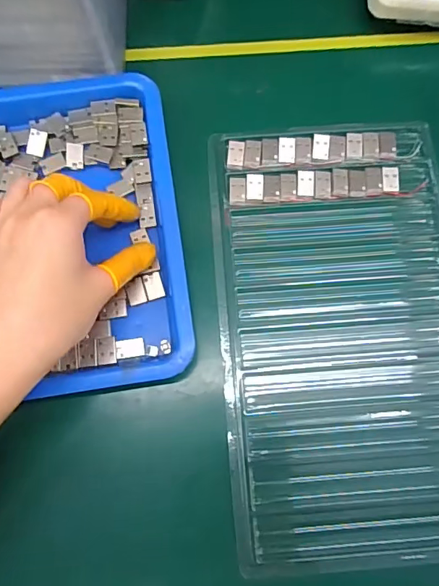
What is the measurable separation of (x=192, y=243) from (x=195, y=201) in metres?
0.032

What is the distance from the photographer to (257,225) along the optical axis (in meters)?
0.325

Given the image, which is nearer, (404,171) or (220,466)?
(220,466)

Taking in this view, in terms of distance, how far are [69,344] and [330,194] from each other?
20.3 centimetres

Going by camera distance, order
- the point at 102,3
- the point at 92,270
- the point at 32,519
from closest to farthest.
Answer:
the point at 92,270 < the point at 32,519 < the point at 102,3

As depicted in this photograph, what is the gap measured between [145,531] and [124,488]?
0.095ft

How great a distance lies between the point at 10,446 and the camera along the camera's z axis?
295 mm

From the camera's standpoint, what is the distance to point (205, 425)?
0.985 feet

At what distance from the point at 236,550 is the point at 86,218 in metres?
0.218

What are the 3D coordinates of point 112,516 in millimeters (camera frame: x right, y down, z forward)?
(-68, 142, 295)

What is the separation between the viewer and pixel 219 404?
0.988 feet

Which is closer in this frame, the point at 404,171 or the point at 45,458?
the point at 45,458

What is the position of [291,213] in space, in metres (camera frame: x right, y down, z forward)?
(0.051, -0.056, 0.328)

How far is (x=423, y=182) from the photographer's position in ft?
1.081

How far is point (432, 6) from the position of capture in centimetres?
33.4

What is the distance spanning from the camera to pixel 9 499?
0.950 ft

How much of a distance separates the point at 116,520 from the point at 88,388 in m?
0.088

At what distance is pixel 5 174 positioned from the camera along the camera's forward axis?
326 millimetres

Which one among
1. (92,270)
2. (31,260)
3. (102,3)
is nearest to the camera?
(31,260)

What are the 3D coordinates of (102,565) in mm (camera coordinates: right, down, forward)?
(-73, 169, 286)

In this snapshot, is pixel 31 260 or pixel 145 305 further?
pixel 145 305

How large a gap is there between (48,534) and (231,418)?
0.134m

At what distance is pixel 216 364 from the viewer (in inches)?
12.20
